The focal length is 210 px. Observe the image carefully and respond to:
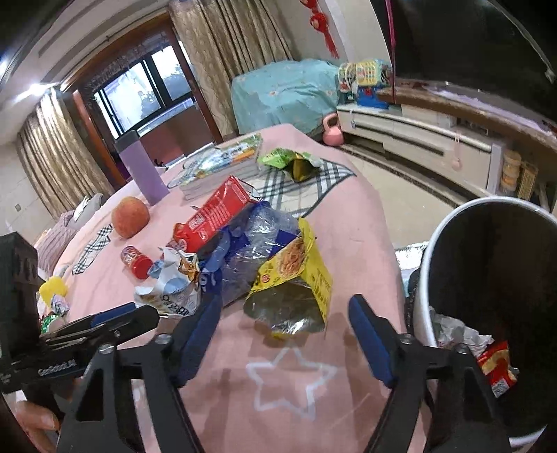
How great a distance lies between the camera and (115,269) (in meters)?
0.30

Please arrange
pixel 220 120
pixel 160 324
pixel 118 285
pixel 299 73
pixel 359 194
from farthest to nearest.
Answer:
1. pixel 220 120
2. pixel 299 73
3. pixel 118 285
4. pixel 359 194
5. pixel 160 324

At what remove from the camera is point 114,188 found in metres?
1.96

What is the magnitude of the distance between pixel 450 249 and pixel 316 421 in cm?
16.1

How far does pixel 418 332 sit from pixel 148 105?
13.813 ft

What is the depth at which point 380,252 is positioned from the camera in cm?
16.1

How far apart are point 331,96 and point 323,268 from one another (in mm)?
1641

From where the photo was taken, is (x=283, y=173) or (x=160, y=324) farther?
(x=283, y=173)

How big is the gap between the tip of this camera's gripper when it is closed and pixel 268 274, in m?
0.02

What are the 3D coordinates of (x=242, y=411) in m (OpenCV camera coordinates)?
(-0.027, 0.113, 0.106)

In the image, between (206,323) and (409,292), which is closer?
(206,323)

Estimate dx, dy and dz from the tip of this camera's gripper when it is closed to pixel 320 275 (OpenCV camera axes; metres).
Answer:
(0.022, -0.015, -0.003)

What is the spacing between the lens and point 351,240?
7.15 inches

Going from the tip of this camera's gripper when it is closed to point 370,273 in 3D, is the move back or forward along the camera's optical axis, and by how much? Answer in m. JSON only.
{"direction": "forward", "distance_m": 0.021}

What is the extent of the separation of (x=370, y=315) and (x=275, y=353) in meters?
0.08

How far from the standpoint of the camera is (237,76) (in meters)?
1.72

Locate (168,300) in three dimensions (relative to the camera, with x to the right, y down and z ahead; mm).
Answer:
(-89, 47, 146)

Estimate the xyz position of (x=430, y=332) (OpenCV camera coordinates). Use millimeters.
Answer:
(76, 48, 84)

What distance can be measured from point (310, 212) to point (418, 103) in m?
1.00

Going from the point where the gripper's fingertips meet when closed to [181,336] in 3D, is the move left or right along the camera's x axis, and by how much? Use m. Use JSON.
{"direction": "left", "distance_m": 0.042}

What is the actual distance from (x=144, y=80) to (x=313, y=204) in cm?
414.2

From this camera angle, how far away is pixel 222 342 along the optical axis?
152 mm

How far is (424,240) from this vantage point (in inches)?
27.82

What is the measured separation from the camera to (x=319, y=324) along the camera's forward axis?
4.54 inches

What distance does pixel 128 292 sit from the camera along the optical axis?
243 mm

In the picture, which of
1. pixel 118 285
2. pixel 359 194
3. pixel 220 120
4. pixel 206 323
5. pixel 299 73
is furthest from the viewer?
pixel 220 120

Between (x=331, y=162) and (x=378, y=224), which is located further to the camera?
(x=331, y=162)
